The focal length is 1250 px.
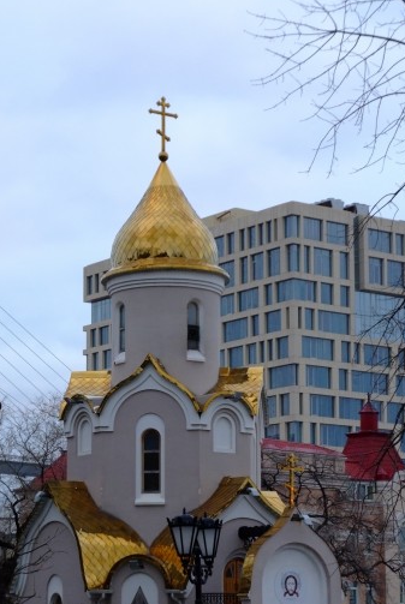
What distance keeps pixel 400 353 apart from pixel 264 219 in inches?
2672

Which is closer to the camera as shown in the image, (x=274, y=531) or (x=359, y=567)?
(x=274, y=531)

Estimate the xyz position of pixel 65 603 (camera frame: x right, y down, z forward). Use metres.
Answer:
(-2.96, 6.52, 26.78)

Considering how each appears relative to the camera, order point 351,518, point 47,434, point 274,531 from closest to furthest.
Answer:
point 274,531
point 351,518
point 47,434

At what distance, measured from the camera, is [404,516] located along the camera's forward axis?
43.9 metres

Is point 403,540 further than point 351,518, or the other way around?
point 403,540

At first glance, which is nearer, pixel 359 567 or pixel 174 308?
pixel 174 308

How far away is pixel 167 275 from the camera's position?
94.6ft

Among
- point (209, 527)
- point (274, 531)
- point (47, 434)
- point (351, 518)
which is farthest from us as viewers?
point (47, 434)

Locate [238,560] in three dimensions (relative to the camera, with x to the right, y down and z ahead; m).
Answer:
(0.78, 5.57, 26.82)

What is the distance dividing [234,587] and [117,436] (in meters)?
4.25

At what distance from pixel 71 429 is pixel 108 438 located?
5.58ft

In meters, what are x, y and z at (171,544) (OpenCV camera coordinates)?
(-0.66, 5.15, 26.41)

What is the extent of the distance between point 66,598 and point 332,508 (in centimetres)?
1500

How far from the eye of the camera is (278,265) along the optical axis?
79.1m

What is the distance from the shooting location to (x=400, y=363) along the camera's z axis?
484 inches

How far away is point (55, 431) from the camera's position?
141 ft

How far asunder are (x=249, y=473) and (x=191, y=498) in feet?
5.60

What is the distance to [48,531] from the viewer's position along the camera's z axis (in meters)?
27.8

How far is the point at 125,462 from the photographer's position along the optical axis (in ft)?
90.7

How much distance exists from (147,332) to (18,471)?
20.5 meters

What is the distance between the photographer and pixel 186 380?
93.2ft

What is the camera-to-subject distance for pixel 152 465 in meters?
27.7
